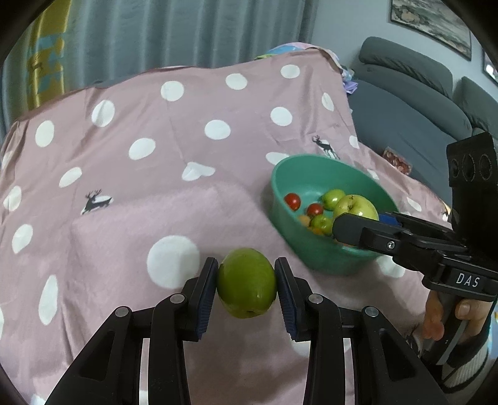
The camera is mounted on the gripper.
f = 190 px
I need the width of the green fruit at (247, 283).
It's about 3.4 cm across.
